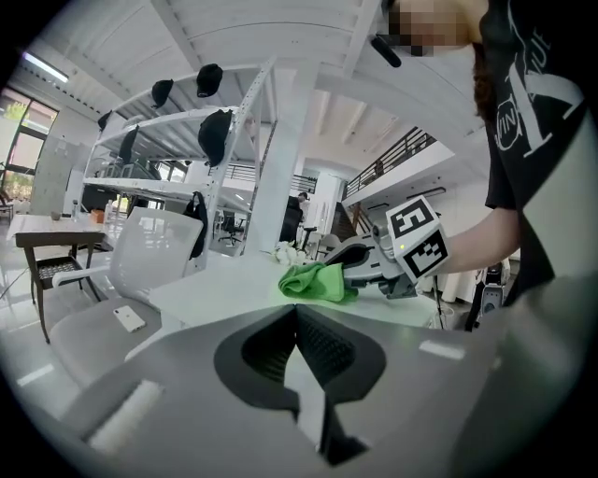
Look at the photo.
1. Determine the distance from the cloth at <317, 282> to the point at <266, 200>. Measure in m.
0.850 m
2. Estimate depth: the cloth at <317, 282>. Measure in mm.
216 mm
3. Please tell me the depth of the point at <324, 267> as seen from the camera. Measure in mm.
225 mm
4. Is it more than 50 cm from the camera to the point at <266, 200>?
Yes
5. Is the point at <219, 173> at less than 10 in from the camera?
No
